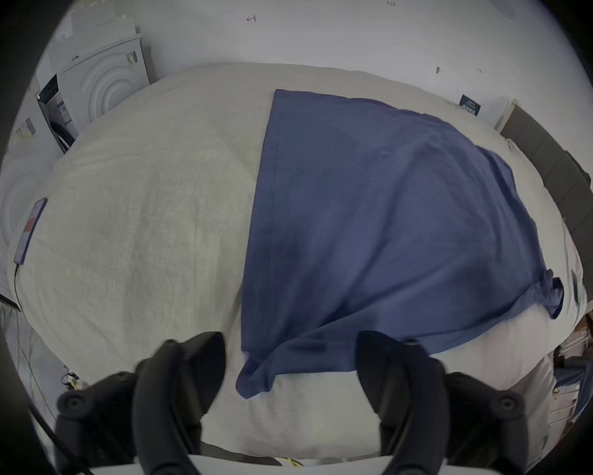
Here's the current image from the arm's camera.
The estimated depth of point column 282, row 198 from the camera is 20.1 cm.
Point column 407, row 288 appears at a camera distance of 15.8 cm.
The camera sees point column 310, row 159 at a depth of 24.0 cm.
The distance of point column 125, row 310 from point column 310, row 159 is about 26.8 cm.
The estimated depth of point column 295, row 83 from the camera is 43.7 cm.
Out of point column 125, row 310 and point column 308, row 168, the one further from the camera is point column 308, row 168.
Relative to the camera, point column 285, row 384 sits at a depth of 11.8 cm.
